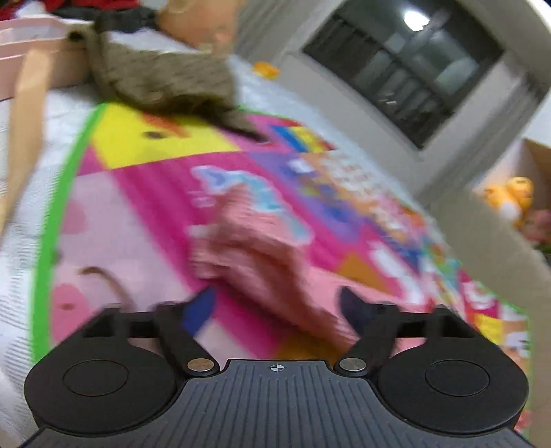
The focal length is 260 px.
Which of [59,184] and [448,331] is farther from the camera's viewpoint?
[59,184]

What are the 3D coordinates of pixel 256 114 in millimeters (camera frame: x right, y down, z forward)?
(-44, -252, 536)

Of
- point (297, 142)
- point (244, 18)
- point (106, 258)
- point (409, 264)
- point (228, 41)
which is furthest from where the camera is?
point (244, 18)

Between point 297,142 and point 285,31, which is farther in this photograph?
point 285,31

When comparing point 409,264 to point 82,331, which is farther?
point 409,264

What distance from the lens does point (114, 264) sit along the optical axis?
0.438 ft

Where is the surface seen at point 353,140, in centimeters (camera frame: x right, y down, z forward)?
(66.0, -73.4, 202.7)

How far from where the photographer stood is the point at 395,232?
558mm

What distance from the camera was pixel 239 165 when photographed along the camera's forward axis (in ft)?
1.00

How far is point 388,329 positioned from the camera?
0.08 meters

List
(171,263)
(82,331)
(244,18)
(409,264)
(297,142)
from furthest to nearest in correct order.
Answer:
(244,18) > (297,142) > (409,264) > (171,263) > (82,331)

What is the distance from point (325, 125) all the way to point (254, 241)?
0.94 metres

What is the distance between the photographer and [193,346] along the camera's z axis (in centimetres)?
6.8

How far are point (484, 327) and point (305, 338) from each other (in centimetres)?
70.5

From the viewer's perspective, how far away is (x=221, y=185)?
0.836 ft

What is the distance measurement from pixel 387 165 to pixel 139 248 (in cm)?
222.6

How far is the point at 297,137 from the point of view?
1.932ft

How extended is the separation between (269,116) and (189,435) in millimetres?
626

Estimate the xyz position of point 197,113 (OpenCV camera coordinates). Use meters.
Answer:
(-0.112, -0.163, 0.332)

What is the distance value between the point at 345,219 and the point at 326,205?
0.133 feet

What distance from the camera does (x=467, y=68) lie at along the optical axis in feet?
4.79

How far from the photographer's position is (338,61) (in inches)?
72.51

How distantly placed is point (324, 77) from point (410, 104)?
0.80 metres
